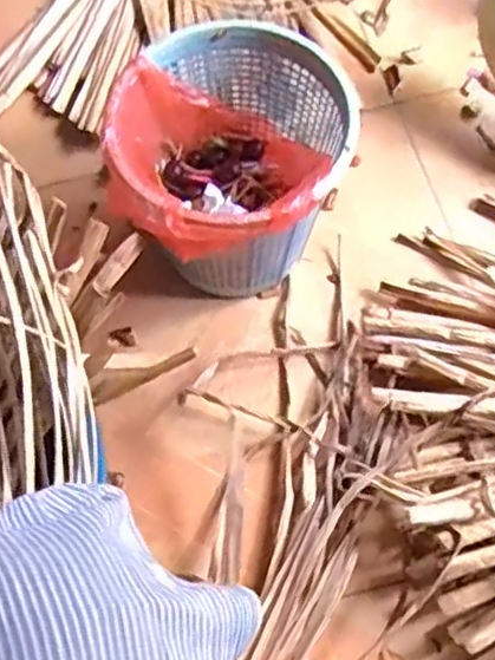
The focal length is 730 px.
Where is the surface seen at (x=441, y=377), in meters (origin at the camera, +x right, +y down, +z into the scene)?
(0.209, 0.052, 0.792)

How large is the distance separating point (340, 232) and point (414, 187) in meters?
0.116

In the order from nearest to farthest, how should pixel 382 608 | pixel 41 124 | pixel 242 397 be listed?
pixel 382 608, pixel 242 397, pixel 41 124

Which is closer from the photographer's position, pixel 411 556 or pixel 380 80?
pixel 411 556

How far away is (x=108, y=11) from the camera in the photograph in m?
1.031

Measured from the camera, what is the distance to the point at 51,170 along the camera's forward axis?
0.991 m

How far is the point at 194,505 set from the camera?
0.785 m

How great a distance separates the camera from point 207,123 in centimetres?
83.7

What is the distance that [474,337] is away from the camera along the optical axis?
32.32 inches

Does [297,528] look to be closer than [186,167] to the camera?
Yes

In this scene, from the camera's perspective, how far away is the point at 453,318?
0.835 metres

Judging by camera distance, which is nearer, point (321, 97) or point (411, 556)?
point (411, 556)

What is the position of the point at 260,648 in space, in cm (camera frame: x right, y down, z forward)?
(1.3, 30.8, 68.4)

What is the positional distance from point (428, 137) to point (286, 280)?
0.278 meters

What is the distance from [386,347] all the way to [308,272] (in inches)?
5.52

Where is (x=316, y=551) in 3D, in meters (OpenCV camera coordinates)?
(0.069, 0.222, 0.716)

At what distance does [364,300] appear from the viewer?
88.2 cm

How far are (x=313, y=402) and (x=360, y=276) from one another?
172 millimetres

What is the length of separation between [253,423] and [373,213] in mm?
316

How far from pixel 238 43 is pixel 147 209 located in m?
0.235

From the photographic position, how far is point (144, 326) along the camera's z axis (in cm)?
87.0

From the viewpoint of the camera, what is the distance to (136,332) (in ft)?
2.838

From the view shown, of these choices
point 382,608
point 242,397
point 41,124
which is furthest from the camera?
point 41,124
